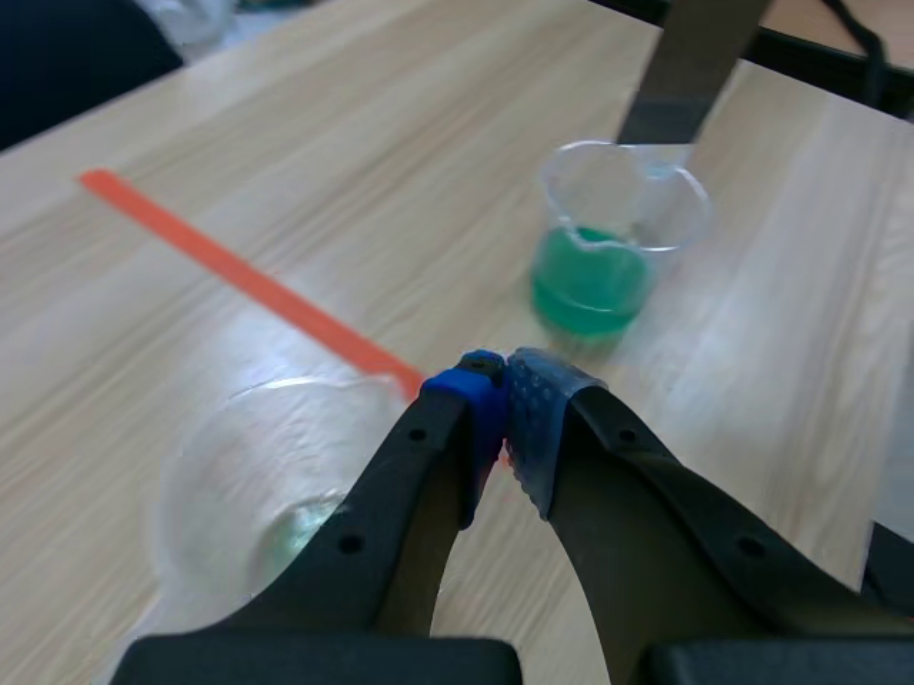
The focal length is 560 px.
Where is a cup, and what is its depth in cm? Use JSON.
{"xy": [623, 220], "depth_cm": 36.3}
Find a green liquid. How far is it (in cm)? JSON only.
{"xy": [589, 291], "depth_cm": 31.9}
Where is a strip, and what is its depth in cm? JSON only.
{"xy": [373, 360], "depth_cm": 32.7}
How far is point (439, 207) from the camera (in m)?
0.411
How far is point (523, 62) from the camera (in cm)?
54.8
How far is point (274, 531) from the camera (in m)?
0.249
